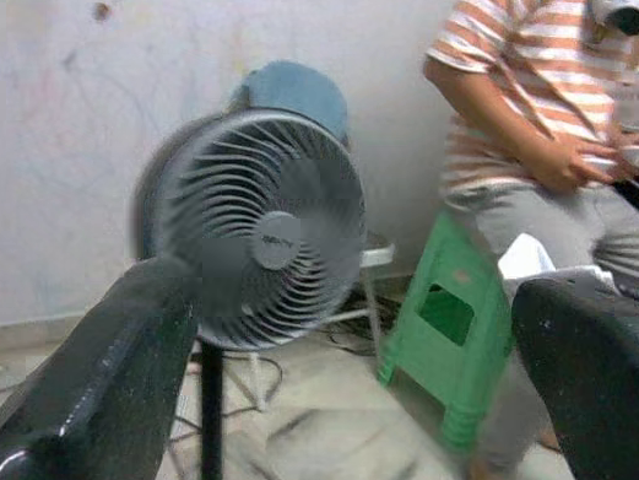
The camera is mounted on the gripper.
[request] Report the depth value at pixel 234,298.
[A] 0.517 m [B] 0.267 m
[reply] A
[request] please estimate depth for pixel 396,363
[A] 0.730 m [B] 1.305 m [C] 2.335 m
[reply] B
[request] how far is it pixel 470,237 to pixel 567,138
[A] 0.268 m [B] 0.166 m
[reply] A
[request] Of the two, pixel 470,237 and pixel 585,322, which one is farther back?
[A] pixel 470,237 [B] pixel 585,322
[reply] A
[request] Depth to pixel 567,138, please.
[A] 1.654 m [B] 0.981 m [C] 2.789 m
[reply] B
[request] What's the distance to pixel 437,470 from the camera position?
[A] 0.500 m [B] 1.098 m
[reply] B
